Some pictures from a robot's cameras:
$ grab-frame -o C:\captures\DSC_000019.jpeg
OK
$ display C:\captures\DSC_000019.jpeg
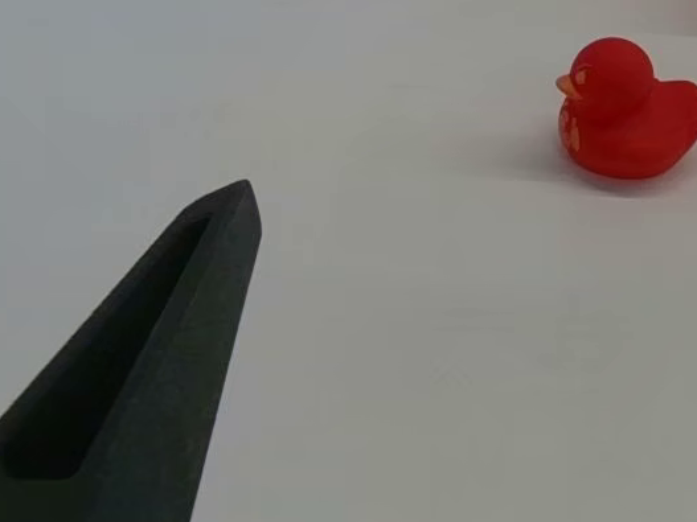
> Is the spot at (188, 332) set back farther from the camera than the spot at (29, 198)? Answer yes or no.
no
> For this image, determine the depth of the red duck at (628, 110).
roughly 26.3 cm
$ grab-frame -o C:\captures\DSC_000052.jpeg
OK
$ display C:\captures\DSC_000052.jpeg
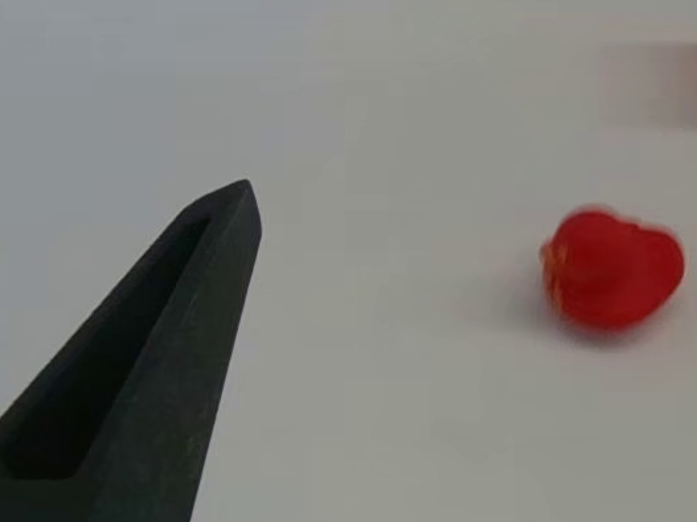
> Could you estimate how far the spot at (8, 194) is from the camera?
roughly 37.1 cm
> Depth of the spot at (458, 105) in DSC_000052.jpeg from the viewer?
roughly 37.4 cm
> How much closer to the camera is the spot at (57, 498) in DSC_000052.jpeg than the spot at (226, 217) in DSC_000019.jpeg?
3.9 cm
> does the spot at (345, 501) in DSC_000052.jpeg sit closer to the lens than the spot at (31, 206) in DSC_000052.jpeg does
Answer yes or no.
yes
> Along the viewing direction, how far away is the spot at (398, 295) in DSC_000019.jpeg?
roughly 24.6 cm
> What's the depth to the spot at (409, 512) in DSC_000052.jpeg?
roughly 26.9 cm
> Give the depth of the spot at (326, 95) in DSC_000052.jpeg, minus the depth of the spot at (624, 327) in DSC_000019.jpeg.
15.8 cm
